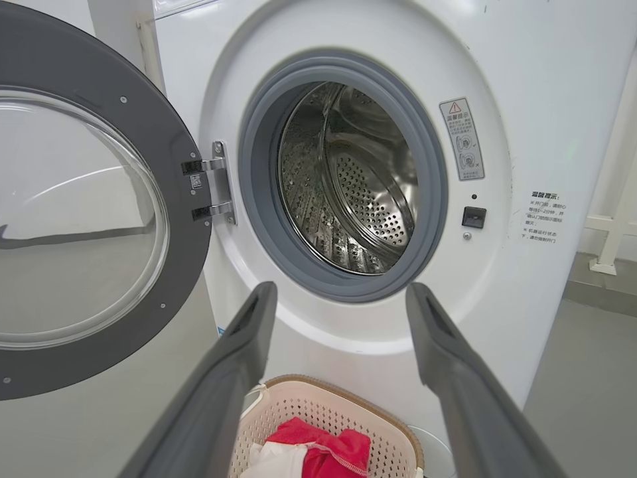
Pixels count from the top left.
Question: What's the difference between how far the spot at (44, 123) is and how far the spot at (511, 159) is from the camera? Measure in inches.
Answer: 4.0 in

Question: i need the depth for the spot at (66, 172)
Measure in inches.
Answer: 16.4 in

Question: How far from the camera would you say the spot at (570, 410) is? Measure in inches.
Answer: 24.2 in

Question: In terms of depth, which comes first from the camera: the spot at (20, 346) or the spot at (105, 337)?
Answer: the spot at (20, 346)

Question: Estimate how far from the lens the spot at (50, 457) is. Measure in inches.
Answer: 22.7 in

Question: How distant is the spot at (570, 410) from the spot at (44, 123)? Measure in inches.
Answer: 39.5 in

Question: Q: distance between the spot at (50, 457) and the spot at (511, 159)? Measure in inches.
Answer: 34.8 in

